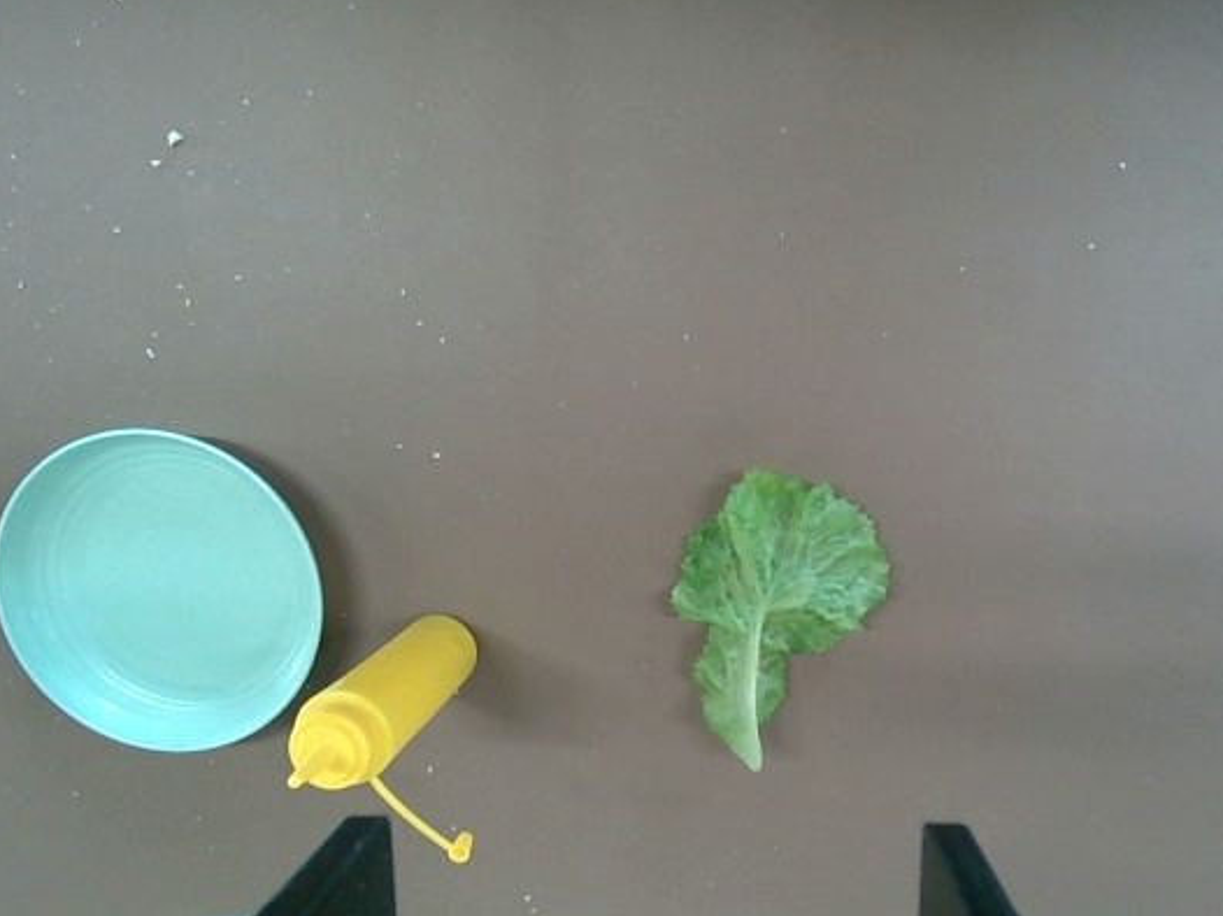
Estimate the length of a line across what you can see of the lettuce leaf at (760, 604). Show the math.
Physical span: about 14.3 cm
Opposite edges: (699, 688), (840, 495)
Span in pixels = sqrt((840 - 699)^2 + (688 - 495)^2) = 239 px
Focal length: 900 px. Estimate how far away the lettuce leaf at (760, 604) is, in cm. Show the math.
Depth = focal length * physical span / span in pixels = 900 * 14.3 / 239 = 53.8 cm
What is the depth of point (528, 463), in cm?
53.3
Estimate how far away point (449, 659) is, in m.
0.507
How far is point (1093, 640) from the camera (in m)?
0.544
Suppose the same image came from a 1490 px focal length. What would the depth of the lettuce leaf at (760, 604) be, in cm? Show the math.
Depth = focal length * physical span / span in pixels = 1490 * 14.3 / 239 = 89.2 cm
